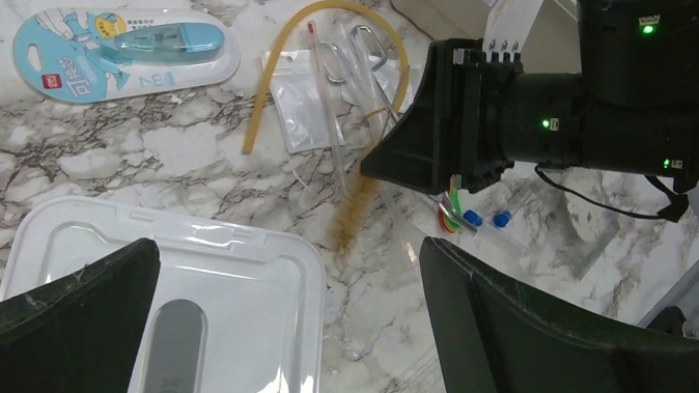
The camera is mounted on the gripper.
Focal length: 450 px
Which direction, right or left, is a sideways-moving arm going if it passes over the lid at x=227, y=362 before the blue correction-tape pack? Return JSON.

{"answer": "left"}

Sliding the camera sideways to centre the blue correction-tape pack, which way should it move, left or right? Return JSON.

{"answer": "left"}

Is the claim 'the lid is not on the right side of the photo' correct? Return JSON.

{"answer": "yes"}

